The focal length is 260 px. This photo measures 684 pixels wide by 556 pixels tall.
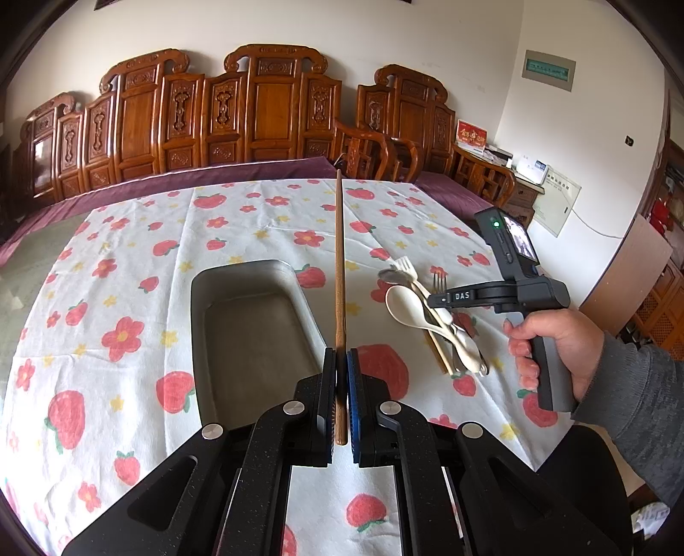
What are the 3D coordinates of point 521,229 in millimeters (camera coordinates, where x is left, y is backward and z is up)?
(-203, -240, 70)

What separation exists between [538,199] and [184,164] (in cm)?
220.7

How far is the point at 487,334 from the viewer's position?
35.3cm

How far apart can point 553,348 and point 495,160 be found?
1.83 m

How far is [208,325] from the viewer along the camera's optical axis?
28.6 centimetres

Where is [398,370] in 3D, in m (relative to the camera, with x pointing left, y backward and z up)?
(-0.065, -0.288, -0.091)

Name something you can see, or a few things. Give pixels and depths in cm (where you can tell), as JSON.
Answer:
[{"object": "cream fork", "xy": [404, 267], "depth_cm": 43.4}, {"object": "empty metal tray", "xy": [244, 325], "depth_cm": 29.8}, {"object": "brown wooden chopstick", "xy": [339, 274]}, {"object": "strawberry-patterned tablecloth", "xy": [128, 265], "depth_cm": 33.5}, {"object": "metal fork", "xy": [439, 282], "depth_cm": 42.3}, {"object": "cream spoon", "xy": [404, 306], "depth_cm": 34.7}]

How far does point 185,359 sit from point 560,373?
38.9 centimetres

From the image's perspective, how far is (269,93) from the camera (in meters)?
0.98

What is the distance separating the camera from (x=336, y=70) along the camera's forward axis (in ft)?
3.43

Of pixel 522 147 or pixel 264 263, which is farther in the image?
pixel 522 147

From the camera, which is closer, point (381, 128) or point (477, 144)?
point (381, 128)

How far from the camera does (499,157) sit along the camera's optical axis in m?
1.49

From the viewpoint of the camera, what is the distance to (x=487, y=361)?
1.027 feet

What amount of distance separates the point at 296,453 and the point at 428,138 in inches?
68.59

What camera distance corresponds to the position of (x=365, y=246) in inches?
18.55

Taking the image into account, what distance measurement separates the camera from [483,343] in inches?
13.25

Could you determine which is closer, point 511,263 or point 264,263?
point 511,263
